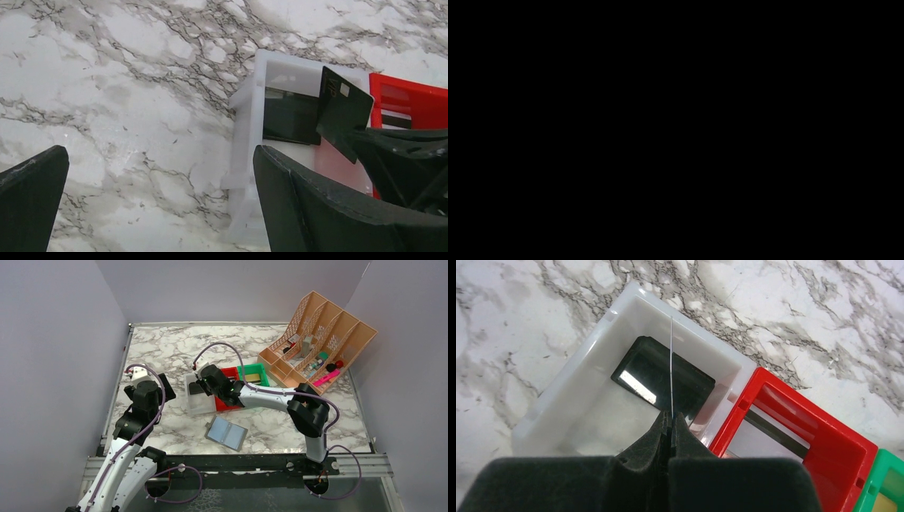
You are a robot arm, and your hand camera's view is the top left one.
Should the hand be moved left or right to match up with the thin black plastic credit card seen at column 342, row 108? right
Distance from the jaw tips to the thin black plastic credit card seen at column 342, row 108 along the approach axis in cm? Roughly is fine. 10 cm
